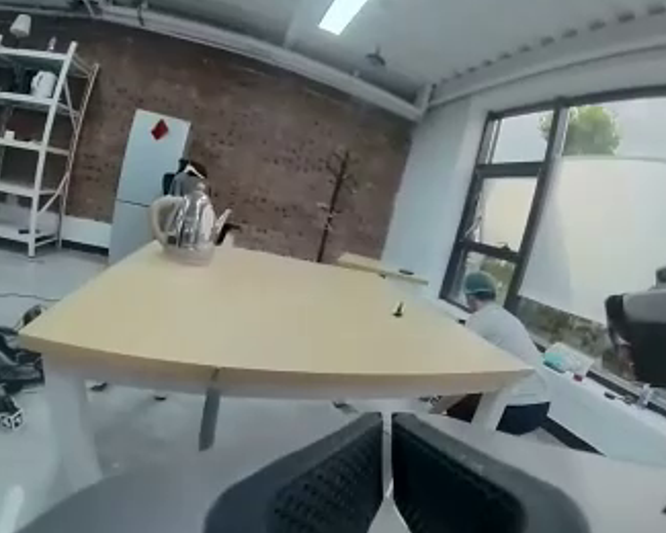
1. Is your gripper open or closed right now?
Nearly closed, with a narrow gap
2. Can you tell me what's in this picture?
My gripper is in front of a light wooden table with a shiny kettle on it, in a room with a brick wall, white shelves, a large window and a person in a green cap bending down.
3. Depth estimate for the surface at (x=167, y=11), please. Measure in feet.
8.8
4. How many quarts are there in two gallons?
Eight quarts
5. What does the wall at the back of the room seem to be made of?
It seems to be made of brick.
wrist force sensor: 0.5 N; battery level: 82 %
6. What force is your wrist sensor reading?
The wrist force sensor reads 0.5 N.
7. What distance is the surface at (x=464, y=48) from the camera at in feet?
7.6
8. distance from camera to the counter at (x=253, y=329) in feet?
1.9
